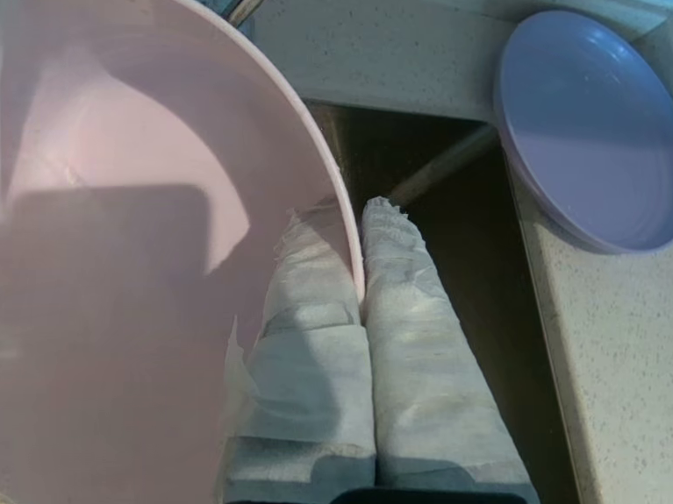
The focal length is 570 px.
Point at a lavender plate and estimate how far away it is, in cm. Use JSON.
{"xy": [596, 126], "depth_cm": 47.2}
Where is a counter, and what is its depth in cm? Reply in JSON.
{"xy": [635, 354], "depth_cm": 42.5}
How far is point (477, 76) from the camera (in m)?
0.459
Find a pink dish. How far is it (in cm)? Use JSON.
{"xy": [83, 285], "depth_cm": 15.8}
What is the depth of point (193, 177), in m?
0.150
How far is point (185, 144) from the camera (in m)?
0.147
